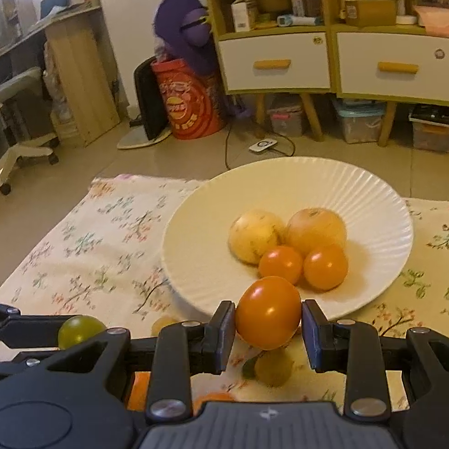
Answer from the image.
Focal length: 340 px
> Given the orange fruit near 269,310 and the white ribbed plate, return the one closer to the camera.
orange fruit
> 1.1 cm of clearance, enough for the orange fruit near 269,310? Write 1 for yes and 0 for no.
0
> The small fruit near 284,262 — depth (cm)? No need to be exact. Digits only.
26
